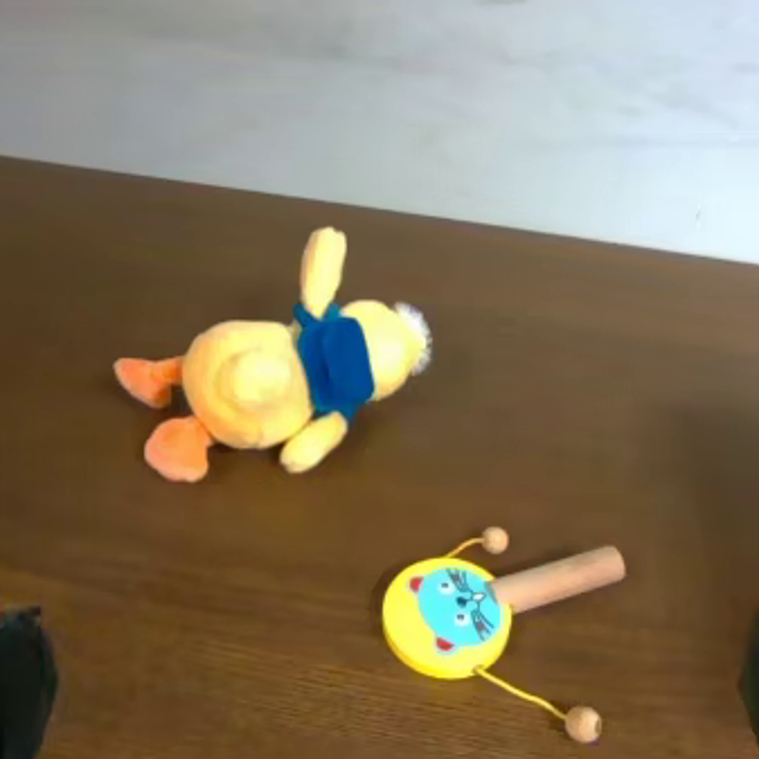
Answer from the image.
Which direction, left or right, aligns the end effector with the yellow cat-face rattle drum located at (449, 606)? right
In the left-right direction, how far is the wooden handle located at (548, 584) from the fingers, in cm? right 5.9 cm
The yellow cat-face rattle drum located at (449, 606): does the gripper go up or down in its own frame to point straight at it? down
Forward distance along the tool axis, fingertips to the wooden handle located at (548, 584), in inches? about 6.3 in
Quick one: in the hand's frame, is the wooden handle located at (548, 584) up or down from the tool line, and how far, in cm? down 13.0 cm
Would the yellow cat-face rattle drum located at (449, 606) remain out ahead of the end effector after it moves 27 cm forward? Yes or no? no
